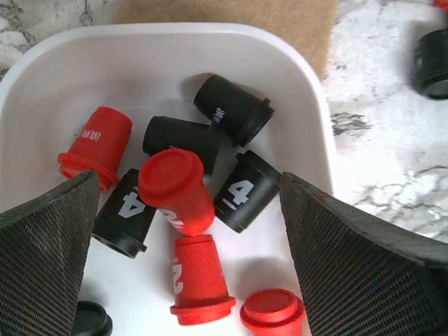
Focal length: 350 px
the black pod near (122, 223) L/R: left
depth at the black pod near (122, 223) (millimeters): 182
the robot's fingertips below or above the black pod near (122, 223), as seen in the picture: above
